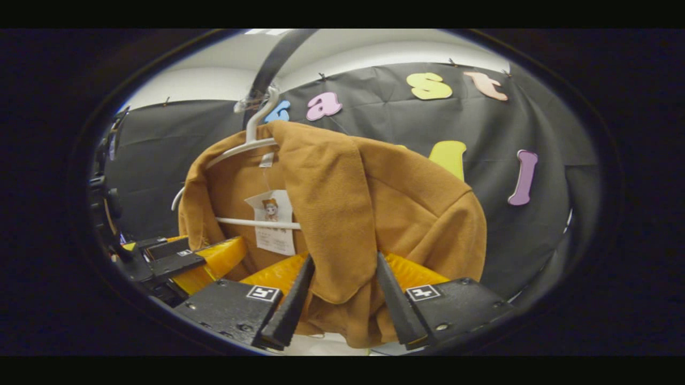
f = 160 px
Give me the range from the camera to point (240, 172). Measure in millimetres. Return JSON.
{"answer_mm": 155}

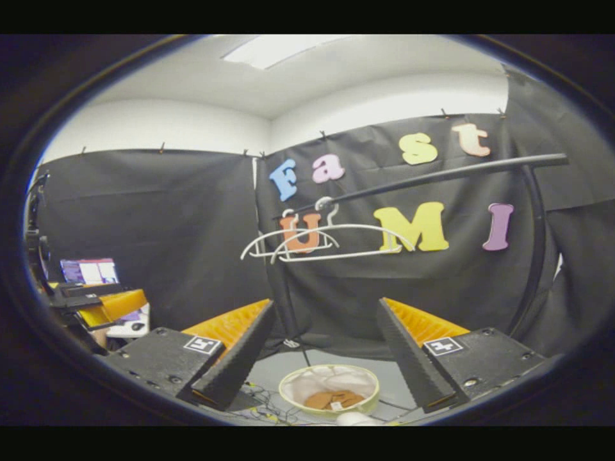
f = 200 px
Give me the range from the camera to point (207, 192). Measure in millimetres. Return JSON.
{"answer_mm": 1157}

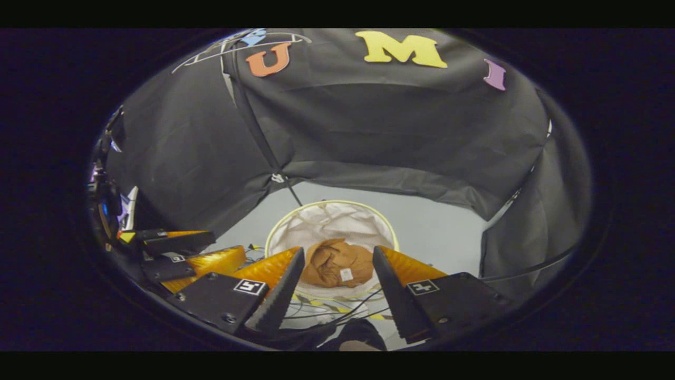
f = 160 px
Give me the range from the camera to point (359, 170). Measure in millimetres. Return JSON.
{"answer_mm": 912}

